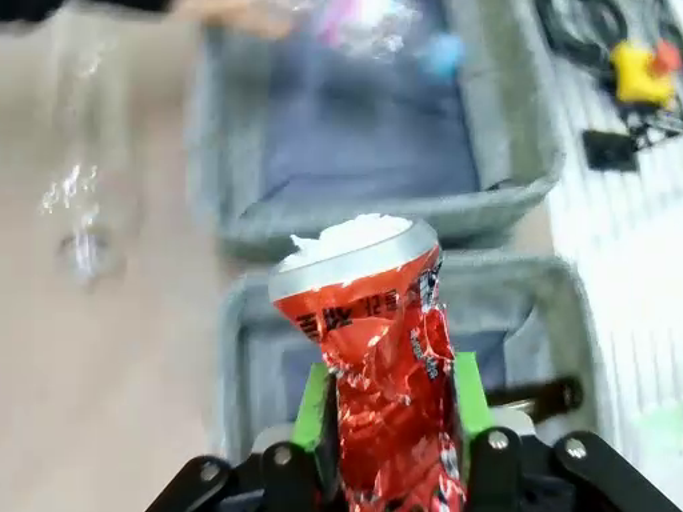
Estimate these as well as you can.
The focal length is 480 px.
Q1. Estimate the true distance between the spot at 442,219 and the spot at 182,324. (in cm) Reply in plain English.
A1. Looks like 19.8 cm.

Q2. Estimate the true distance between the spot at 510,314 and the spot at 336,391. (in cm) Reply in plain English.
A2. Looks like 23.2 cm.

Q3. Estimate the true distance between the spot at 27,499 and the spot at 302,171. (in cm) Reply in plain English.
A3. Looks like 34.6 cm.

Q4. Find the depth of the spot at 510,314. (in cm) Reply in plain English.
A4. Estimated at 33.2 cm.

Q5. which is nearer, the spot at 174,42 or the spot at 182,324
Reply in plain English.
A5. The nearer one is the spot at 182,324.

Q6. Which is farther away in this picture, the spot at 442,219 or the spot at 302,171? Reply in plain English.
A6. It's the spot at 302,171.

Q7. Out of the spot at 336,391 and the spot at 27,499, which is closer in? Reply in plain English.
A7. It's the spot at 336,391.

